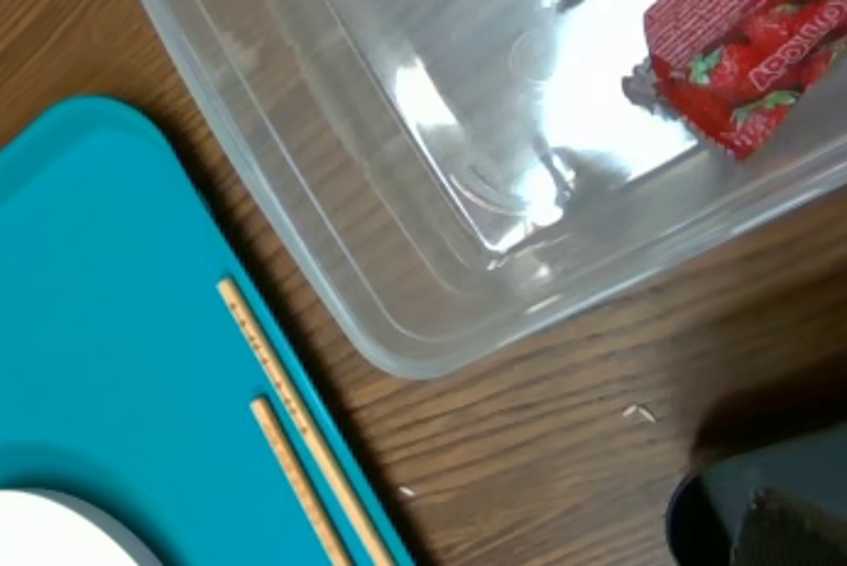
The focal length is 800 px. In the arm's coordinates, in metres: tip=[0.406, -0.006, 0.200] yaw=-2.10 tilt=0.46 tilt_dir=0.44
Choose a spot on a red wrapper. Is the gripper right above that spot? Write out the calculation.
Red wrapper: at (752, 28)
Going straight down, the gripper lands at: (521, 303)
Offset right in the image ≈ 0.050 m
Offset up in the image ≈ 0.070 m
Image right, in the arm's axes = (cos(yaw), sin(yaw)) = (cos(-2.10), sin(-2.10)) = (-0.505, -0.863)
Image up, in the arm's axes = (-sin(yaw), cos(yaw)) = (0.863, -0.505)
Move = offset right * image right + offset up * image up = 0.050 * (-0.505, -0.863) + 0.070 * (0.863, -0.505) = (0.035, -0.079) m
Target = tip + move = (0.406, -0.006) + (0.035, -0.079) = (0.441, -0.085) m
Length of the move = sqrt(0.035^2 + (-0.079)^2) = 0.086 m
Lined up (within 0.02 m)? 0.086 >= 0.02, so no
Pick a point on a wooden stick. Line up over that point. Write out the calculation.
Wooden stick: at (304, 430)
Going straight down, the gripper lands at: (521, 303)
Offset right in the image ≈ -0.103 m
Offset up in the image ≈ -0.087 m
Image right, in the arm's axes = (cos(yaw), sin(yaw)) = (cos(-2.10), sin(-2.10)) = (-0.505, -0.863)
Image up, in the arm's axes = (-sin(yaw), cos(yaw)) = (0.863, -0.505)
Move = offset right * image right + offset up * image up = -0.103 * (-0.505, -0.863) + (-0.087) * (0.863, -0.505) = (-0.023, 0.133) m
Target = tip + move = (0.406, -0.006) + (-0.023, 0.133) = (0.383, 0.127) m
Length of the move = sqrt((-0.023)^2 + 0.133^2) = 0.135 m
Lined up before moving (within 0.02 m)? 0.135 >= 0.02, so no
